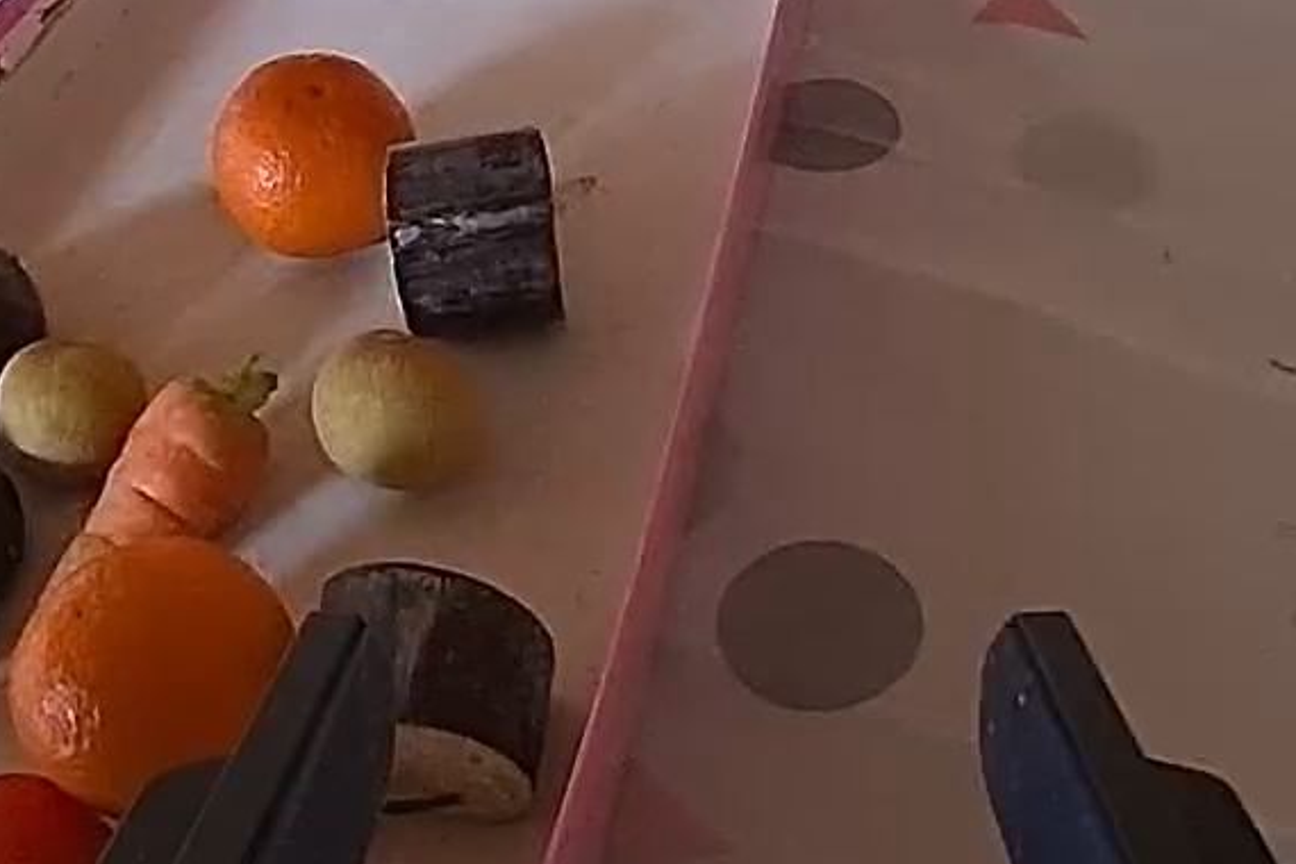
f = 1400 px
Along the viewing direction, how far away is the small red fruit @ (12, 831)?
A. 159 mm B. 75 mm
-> A.
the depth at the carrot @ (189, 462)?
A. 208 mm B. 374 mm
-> A.
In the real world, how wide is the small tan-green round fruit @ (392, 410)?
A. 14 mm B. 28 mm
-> B.
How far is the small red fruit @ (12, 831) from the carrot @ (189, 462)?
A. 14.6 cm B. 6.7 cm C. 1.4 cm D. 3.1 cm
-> B.
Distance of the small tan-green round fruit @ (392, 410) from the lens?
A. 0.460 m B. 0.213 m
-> B.
